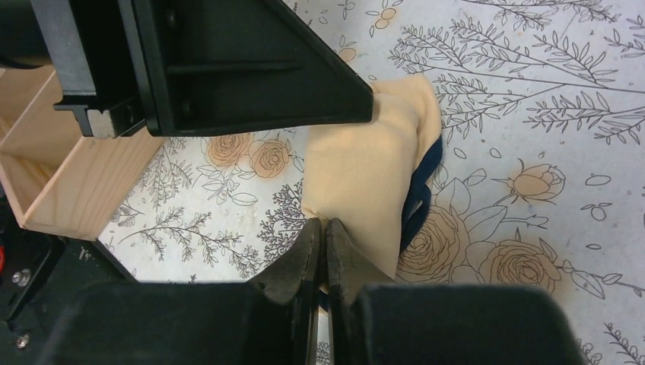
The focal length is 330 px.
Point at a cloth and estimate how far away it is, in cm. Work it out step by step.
Pixel: (363, 157)
Endpoints: (306, 153), (425, 180)
Size in the image = sqrt((425 - 306)**2 + (180 - 153)**2) = 122 px
Actual size ~ 5.7 cm
Distance = focal length * actual size / size in the image = 330 * 5.7 / 122 = 15.4 cm
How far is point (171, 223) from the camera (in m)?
0.23
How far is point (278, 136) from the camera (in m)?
0.21
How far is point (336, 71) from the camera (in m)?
0.13
